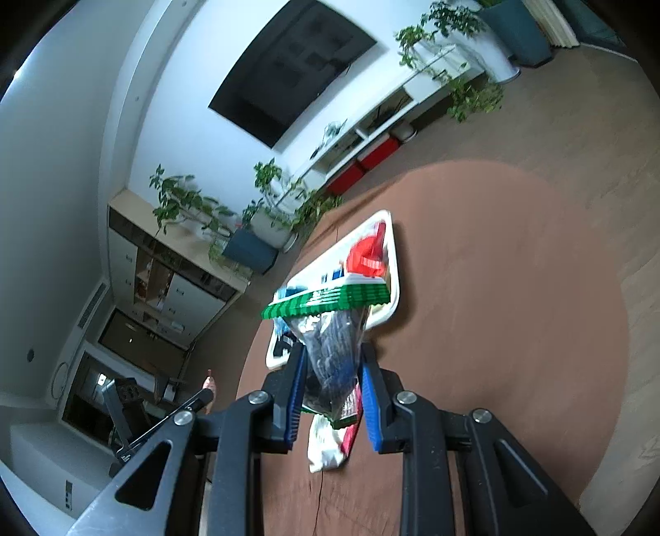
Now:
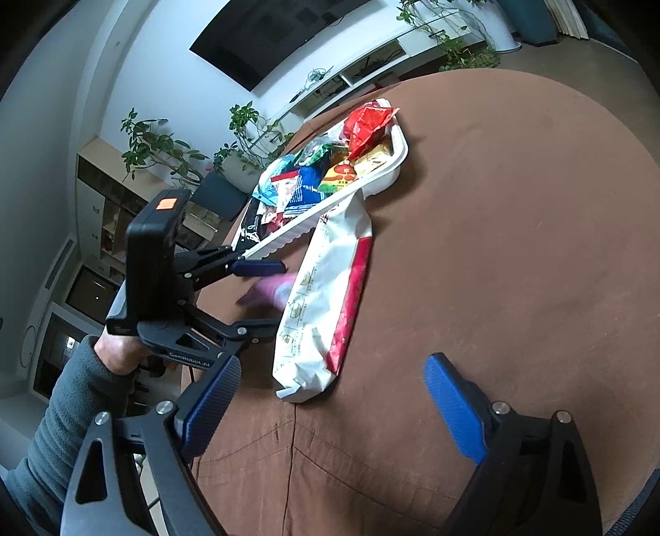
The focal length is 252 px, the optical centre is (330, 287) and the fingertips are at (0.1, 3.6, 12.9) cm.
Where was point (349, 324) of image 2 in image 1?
[355, 426]
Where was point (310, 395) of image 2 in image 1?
[330, 468]
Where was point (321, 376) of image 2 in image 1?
[337, 457]
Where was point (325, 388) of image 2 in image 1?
[339, 464]
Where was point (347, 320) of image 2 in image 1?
[354, 423]
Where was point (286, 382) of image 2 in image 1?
[315, 461]
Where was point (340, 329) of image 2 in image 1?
[349, 430]
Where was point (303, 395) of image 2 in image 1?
[326, 468]
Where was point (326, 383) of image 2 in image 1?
[340, 461]
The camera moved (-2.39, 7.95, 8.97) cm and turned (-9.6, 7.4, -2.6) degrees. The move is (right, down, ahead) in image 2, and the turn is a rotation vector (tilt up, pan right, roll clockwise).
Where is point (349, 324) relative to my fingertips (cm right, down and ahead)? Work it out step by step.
Match in image 1: (355, 426)
Lens distortion: too large to triangulate
Depth by eye ≈ 16.8 cm
Right of the camera = (x - centre x) × depth / focal length = (349 - 330) × 16.8 / 252 = 1.3 cm
Down from the camera = (y - centre y) × depth / focal length = (324 - 287) × 16.8 / 252 = 2.5 cm
Offset = (right, down, depth) - fingertips = (1.3, 2.5, 16.8) - (0.1, 3.6, 12.9) = (1.2, -1.1, 3.9) cm
Between the fingers? no
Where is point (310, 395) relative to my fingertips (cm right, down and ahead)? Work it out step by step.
Match in image 1: (330, 468)
Lens distortion: noticeable, but triangulation still works here
Corrected for the turn = (330, 468) rotated by (9.6, -7.4, 2.6) degrees = (292, 411)
Shift in x = 292 - 310 = -18 px
Pixels from centre = 292 - 330 = -38 px
Depth = (focal length × move right - pixels from centre × move ahead) / shift = (252 × (-2.39) - (-38) × 8.97) / (-18) = (-602.28 - (-340.86)) / (-18) = -261.42 / (-18) = 14.5 cm
Right of the camera ≈ -1.3 cm
Down from the camera ≈ 6.7 cm
Offset = (right, down, depth) - fingertips = (-1.3, 6.7, 14.5) - (0.1, 3.6, 12.9) = (-1.4, 3.1, 1.6) cm
Between the fingers? no
